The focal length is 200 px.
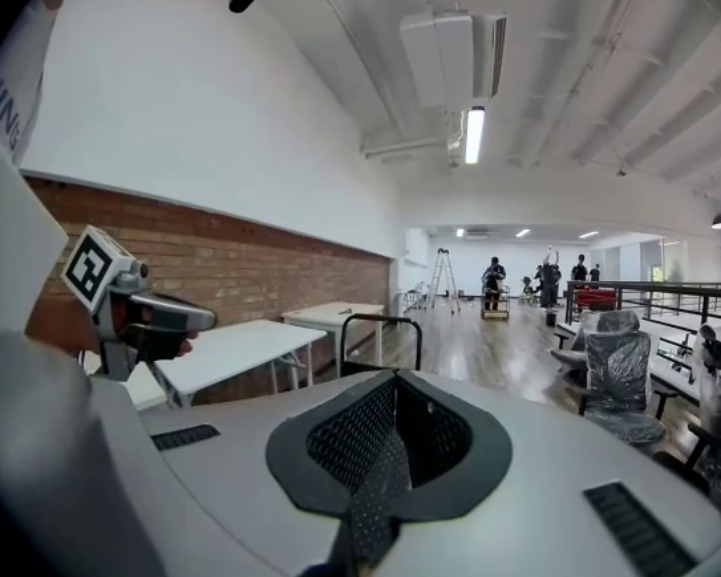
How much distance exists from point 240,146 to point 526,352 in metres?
3.694

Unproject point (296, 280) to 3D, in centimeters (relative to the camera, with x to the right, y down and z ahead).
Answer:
(-56.2, -6.6, 175.0)

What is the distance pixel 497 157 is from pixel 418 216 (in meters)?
1.976

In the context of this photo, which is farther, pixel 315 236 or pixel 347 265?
pixel 347 265

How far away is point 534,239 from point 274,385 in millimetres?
6521

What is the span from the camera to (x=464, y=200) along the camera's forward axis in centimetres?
337.4

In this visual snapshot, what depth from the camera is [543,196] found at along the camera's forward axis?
2.615 metres

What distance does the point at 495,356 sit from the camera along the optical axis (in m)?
2.222

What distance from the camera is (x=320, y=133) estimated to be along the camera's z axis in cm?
160.5

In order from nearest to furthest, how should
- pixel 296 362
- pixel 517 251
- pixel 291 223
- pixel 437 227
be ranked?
pixel 296 362
pixel 291 223
pixel 437 227
pixel 517 251

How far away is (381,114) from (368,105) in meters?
0.229

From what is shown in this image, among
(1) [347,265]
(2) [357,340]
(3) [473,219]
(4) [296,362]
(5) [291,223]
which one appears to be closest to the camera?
(4) [296,362]

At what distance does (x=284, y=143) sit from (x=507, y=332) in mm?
4211

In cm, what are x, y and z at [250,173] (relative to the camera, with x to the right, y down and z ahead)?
(-72.1, -70.9, 109.8)

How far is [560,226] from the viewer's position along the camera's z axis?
8.615 ft

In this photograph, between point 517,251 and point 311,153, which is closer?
point 311,153

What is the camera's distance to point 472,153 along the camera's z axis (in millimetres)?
2125

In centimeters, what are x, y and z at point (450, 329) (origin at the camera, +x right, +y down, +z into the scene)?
(172.1, 82.2, 357.0)

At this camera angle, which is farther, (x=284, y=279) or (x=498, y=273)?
(x=498, y=273)

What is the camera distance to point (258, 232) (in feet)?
4.462

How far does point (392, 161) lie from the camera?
114.33 inches

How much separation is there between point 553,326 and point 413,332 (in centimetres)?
295.6

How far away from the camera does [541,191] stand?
2.627 metres
